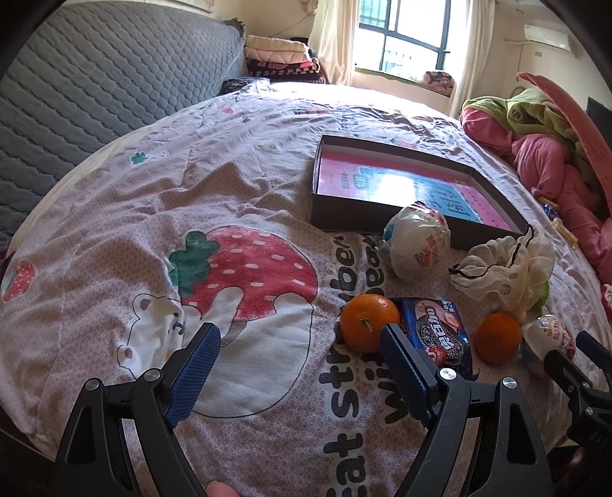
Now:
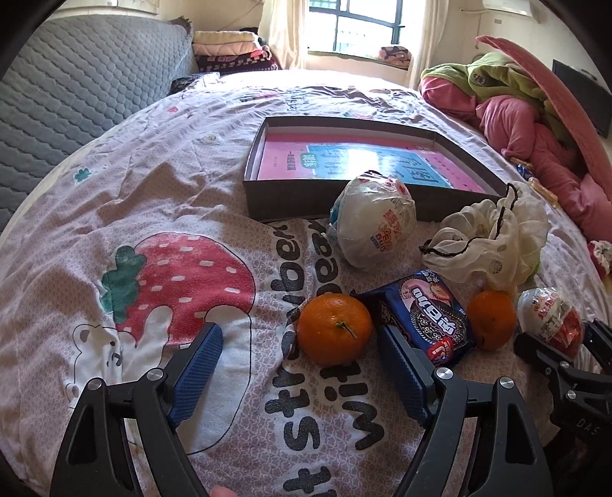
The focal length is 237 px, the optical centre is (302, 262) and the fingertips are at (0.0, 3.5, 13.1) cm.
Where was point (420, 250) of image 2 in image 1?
[449, 271]
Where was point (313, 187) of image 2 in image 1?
[368, 207]
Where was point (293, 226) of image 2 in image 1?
[349, 238]
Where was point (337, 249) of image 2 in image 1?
[387, 261]
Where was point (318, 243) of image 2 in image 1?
[369, 255]
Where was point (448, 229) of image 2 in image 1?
[473, 257]
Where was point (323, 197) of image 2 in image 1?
[373, 217]
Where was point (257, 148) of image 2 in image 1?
[316, 164]
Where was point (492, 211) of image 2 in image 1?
[512, 247]
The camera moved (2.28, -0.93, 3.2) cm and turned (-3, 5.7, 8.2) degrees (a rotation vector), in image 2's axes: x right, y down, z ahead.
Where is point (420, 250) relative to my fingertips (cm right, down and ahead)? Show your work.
In image 1: (449, 271)
Lens distortion: large, but it mostly cancels out here
Without the rotation = (449, 271) rotated by (3, -5.7, -8.2) degrees = (417, 240)
Shift in y = 240 - 250 = -10 px
Pixels from centre = 240 - 262 = -22 px
Depth = (focal length · move down - pixels from centre · move ahead) / shift = (237 · (-0.93) - (-22) · 3.2) / (-10) = (-220.41 - (-70.4)) / (-10) = -150.01 / (-10) = 15.0 cm
Right of the camera ≈ 8.2 cm
Down from the camera ≈ -0.9 cm
From the fingertips = (right, down, depth) - fingertips = (8.2, -0.9, 15.0) - (0.0, 3.5, 13.1) = (8.2, -4.4, 1.9) cm
Would the fingertips close on that exact spot? no
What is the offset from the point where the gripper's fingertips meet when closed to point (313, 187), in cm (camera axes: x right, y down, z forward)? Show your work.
In image 1: (368, 207)
Lens distortion: too large to triangulate
Depth ≈ 16.5 cm
Right of the camera ≈ 0.8 cm
Down from the camera ≈ -5.5 cm
From the fingertips = (right, down, depth) - fingertips = (0.8, -5.5, 16.5) - (0.0, 3.5, 13.1) = (0.8, -9.0, 3.4) cm
Would the fingertips close on that exact spot? no
